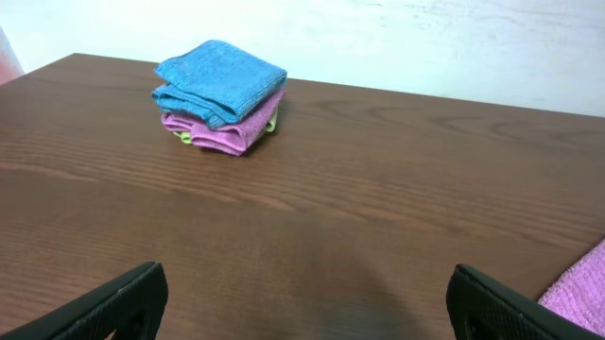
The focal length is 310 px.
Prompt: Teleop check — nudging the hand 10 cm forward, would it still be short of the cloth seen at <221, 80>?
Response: Yes

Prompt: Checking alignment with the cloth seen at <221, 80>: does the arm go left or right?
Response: Left

